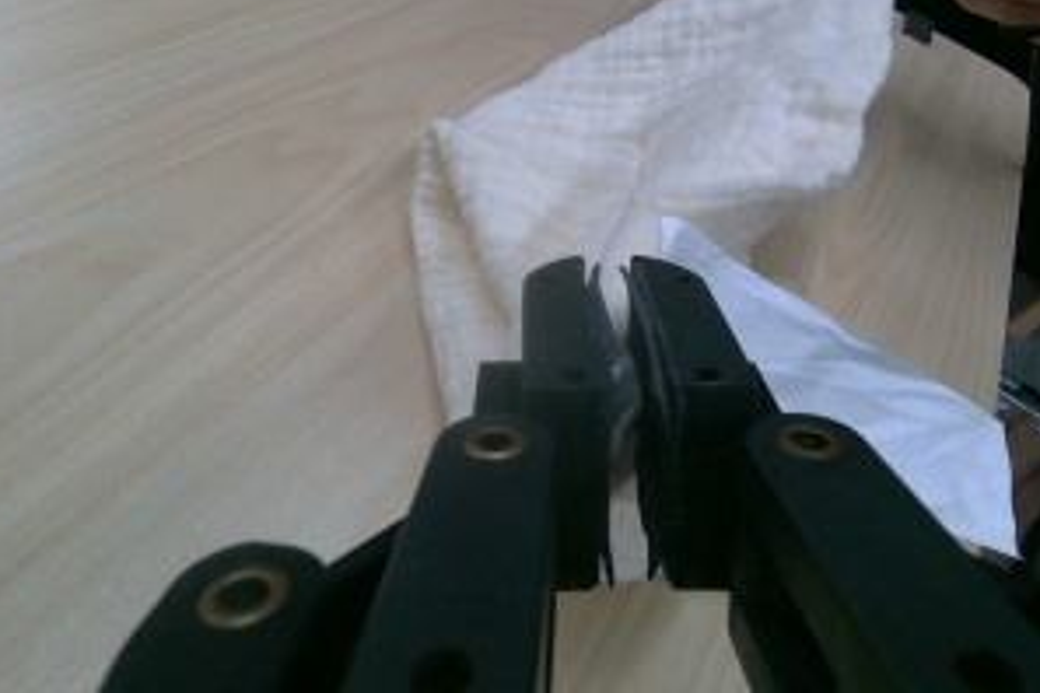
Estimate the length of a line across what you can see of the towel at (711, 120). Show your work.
True span ≈ 15.7 cm
Edges: (421, 286), (890, 19)
Span in the image = √((890 − 421)² + (286 − 19)²) = 540 px
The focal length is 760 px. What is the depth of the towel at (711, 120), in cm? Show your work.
Distance from the camera = focal length × true span ÷ span in the image = 760 × 15.7 ÷ 540 = 22.1 cm
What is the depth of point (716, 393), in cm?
7.4
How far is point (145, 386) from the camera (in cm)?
18.5
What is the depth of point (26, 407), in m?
0.173
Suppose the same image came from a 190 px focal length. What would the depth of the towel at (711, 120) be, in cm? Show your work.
Distance from the camera = focal length × true span ÷ span in the image = 190 × 15.7 ÷ 540 = 5.5 cm
